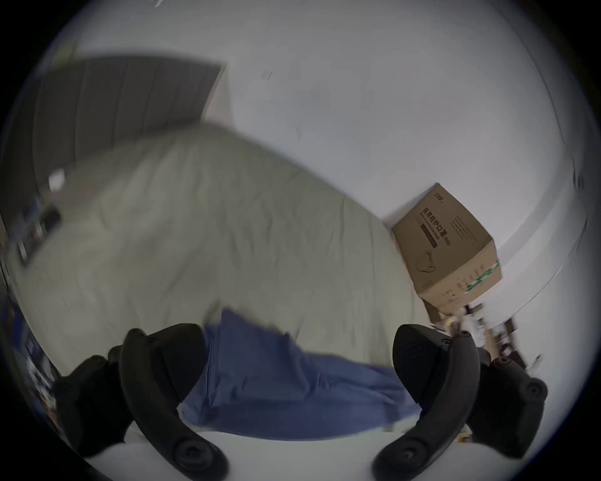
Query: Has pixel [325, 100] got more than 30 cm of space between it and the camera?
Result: yep
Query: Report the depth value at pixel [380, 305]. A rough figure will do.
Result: Around 53 cm.
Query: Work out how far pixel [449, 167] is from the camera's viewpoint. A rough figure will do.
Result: Somewhere near 83 cm.
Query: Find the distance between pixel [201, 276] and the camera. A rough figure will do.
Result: Around 29 cm.
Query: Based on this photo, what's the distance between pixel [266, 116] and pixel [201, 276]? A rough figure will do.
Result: About 93 cm.
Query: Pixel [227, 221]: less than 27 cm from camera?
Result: nope
